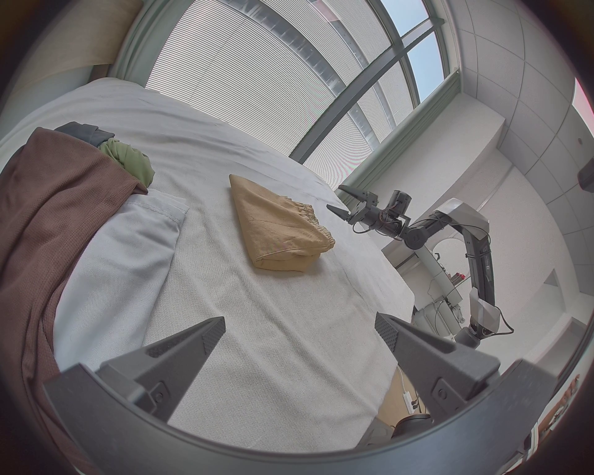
### How far are the point at x=424, y=145 and the point at x=270, y=267 from each other, in meters?
2.51

### Under 0.72 m from the camera, the point at x=270, y=267? Return a boolean.
True

### Under 3 m from the camera, the point at x=424, y=145? Return a boolean.
True

### How far is the point at x=411, y=263 from the point at x=151, y=210, in meters?
2.77

